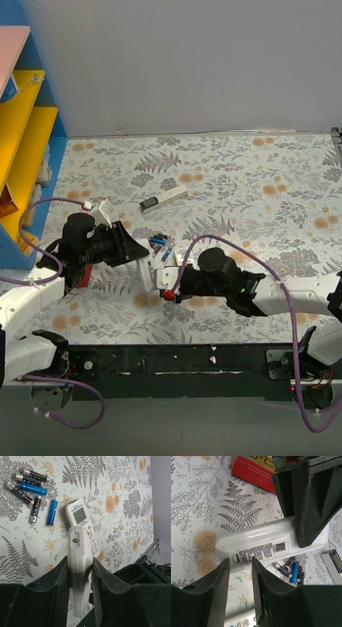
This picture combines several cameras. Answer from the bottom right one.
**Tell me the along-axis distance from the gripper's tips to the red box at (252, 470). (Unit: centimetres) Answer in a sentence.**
To be level with the red box at (252, 470), the gripper must still advance 20.0cm.

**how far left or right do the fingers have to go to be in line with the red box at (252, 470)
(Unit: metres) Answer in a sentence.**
The horizontal offset in the image from the tool tip to the red box at (252, 470) is 0.021m to the right.

